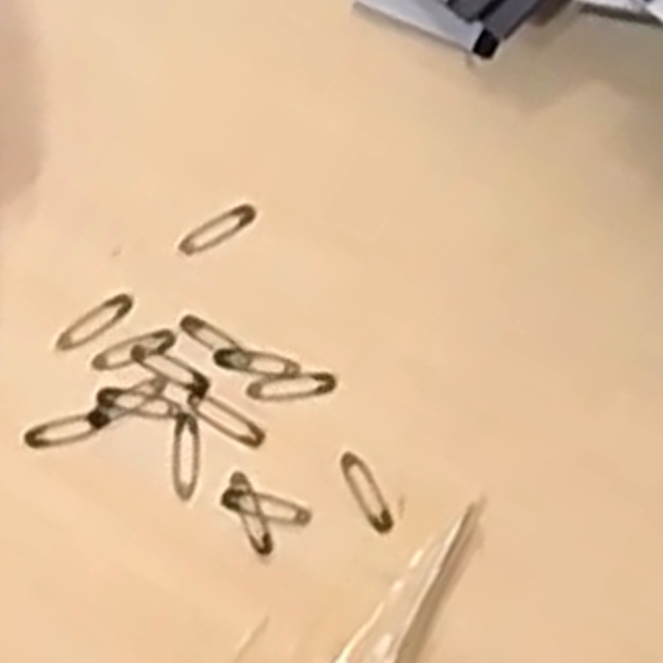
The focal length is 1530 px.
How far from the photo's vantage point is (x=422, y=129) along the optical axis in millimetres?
366

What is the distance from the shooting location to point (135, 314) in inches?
13.52

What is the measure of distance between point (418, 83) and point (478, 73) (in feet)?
0.05

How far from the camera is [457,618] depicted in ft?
1.07

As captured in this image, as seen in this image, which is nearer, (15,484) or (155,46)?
(15,484)

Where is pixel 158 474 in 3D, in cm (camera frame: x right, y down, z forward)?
(-3.8, 3.1, 33.2)

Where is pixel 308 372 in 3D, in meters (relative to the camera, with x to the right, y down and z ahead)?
(-0.005, 0.009, 0.342)

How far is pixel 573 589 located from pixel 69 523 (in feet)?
0.36

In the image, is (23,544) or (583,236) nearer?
(23,544)

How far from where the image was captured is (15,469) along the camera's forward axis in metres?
0.33

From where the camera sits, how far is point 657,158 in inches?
14.45

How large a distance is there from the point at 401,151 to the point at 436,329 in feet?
0.15

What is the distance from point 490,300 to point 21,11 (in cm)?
13.5

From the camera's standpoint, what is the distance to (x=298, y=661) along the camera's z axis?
31.9 centimetres

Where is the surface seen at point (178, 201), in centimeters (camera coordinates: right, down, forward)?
(-3.6, -3.0, 35.5)

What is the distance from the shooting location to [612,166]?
0.37 meters

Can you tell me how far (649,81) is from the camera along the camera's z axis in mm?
374

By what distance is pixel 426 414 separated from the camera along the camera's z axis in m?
0.34

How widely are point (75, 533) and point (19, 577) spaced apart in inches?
0.59

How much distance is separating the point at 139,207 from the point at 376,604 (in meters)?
0.11
